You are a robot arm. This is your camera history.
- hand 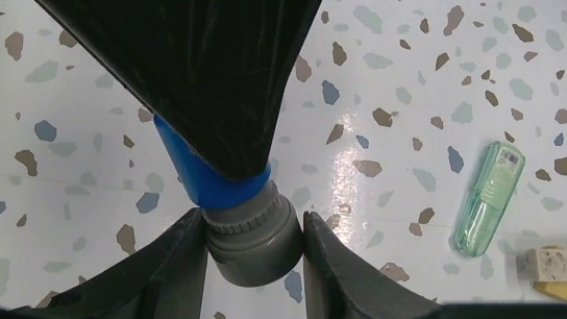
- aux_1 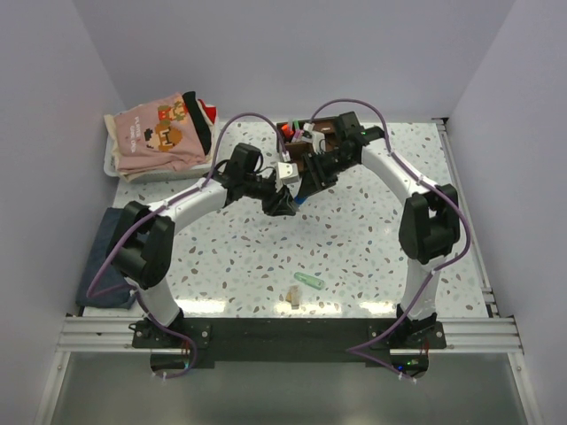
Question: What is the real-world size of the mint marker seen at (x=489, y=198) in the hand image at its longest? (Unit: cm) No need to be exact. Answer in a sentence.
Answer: The length of the mint marker seen at (x=489, y=198) in the hand image is about 9 centimeters.

